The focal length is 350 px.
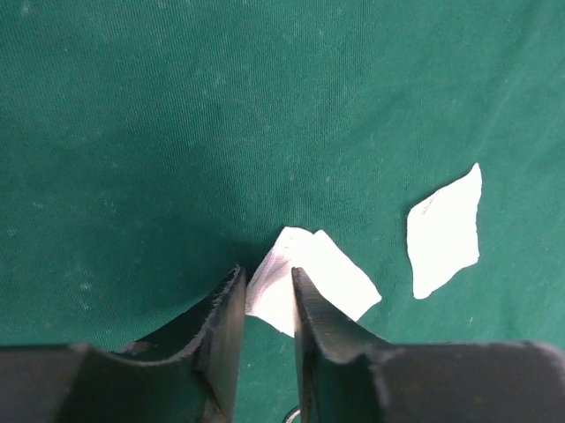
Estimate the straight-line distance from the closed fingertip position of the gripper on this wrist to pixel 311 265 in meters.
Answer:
0.023

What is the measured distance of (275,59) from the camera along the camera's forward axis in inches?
4.78

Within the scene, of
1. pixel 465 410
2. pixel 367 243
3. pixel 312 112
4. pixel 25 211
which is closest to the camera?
pixel 465 410

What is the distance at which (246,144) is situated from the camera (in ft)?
0.421

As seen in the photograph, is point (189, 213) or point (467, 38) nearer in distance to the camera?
point (189, 213)

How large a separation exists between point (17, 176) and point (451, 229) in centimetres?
19.5

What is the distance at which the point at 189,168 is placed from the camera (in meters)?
0.123

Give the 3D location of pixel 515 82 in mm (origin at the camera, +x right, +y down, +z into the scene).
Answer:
(114, -66, 171)

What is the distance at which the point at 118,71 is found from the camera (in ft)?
0.341

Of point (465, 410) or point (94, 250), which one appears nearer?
point (465, 410)

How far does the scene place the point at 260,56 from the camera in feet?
0.390

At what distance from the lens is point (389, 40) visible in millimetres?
136

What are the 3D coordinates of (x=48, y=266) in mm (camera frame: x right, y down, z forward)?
(-82, 18, 116)

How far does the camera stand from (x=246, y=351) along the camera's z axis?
0.165 meters

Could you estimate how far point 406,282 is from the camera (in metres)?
0.194

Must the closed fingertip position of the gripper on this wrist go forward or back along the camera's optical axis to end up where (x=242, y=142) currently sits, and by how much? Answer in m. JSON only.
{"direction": "back", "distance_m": 0.021}

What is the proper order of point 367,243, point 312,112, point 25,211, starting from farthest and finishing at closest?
point 367,243 > point 312,112 > point 25,211

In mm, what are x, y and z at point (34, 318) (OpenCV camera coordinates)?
(-90, 37, 120)

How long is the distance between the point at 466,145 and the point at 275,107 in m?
0.106

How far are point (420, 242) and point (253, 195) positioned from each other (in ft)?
0.327

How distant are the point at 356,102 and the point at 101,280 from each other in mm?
120

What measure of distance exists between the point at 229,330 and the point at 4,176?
0.268ft

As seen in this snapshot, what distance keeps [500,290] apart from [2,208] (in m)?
0.276

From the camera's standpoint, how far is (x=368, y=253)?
17.4 centimetres

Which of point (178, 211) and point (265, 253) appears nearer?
point (178, 211)

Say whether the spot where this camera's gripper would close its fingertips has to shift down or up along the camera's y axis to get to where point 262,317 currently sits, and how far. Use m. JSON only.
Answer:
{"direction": "down", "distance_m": 0.024}

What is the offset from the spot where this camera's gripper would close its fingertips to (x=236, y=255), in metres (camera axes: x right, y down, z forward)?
(-0.014, -0.007, -0.004)
